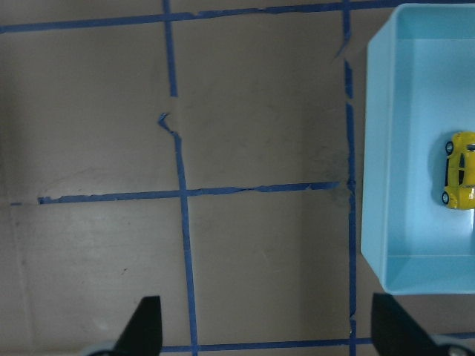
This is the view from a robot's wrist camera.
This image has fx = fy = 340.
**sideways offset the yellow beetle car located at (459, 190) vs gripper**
Right 10.9 in.

